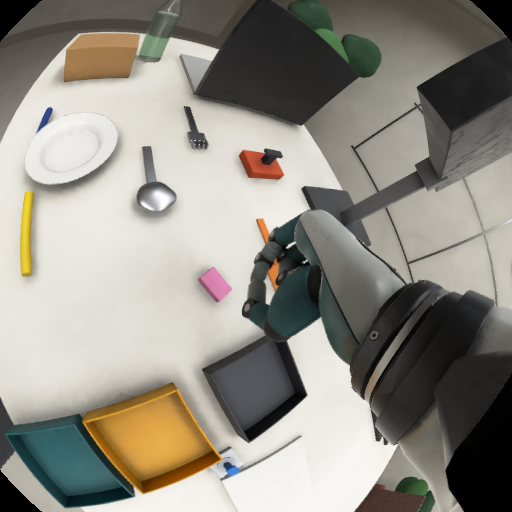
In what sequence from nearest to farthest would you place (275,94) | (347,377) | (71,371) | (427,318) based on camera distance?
(427,318), (71,371), (347,377), (275,94)

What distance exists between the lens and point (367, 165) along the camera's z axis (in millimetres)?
1741

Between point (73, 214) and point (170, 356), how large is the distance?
0.217 m

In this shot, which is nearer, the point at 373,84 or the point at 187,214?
the point at 187,214

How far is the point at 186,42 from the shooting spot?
1.570ft

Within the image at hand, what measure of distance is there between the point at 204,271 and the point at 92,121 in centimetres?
31.8

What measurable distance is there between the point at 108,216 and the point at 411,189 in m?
0.571

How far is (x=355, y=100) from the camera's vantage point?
1.567 metres

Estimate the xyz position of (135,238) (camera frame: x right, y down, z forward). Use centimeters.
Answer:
(-15.2, -2.2, 22.1)

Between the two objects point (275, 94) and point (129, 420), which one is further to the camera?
point (275, 94)

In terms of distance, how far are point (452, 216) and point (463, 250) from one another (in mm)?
334

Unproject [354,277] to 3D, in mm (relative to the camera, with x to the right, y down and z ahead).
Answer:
(40, 9, 75)

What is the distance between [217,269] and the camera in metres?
0.275

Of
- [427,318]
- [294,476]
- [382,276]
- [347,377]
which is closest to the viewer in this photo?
[427,318]

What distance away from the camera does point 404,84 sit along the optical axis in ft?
3.563

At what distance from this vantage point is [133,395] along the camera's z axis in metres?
0.159

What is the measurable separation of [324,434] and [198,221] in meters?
0.466

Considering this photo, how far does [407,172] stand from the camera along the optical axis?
143.7 cm

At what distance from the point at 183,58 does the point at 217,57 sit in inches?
11.20

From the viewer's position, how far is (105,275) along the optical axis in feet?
0.614

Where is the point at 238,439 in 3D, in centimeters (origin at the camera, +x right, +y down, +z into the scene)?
(-2.5, 25.9, 19.9)

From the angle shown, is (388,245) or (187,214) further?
(388,245)

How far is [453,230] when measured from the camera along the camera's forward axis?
1200 mm
